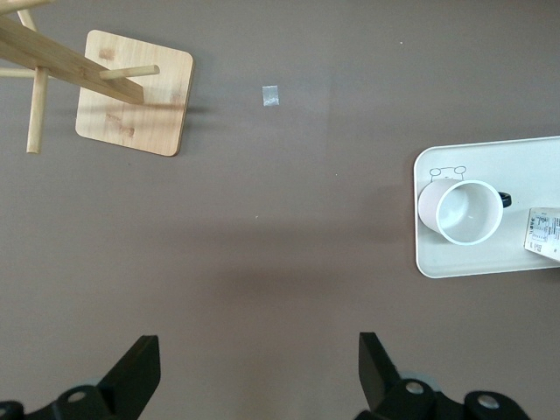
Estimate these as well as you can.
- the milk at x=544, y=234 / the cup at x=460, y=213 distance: 0.14 m
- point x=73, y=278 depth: 0.57 m
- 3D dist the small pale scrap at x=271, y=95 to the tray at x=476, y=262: 0.44 m
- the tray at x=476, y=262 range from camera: 0.58 m
